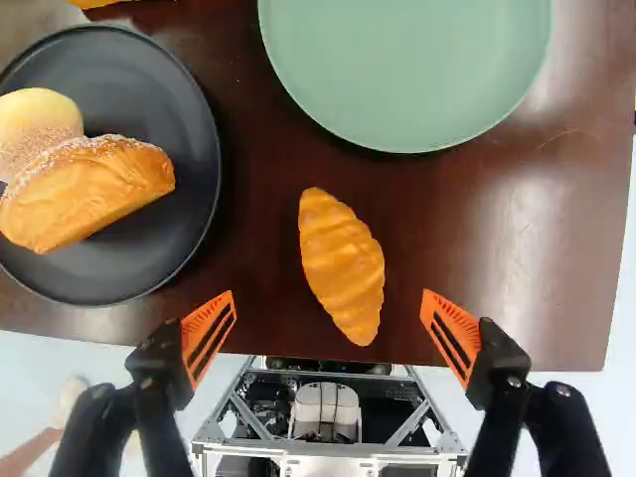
[INFO] the orange-brown croissant width (real): 6.7 cm
[INFO] farther object (the orange-brown croissant | the black plate at 98,283): the black plate
[INFO] sensor-to-empty pale green plate at 407,75 distance: 21.3 cm
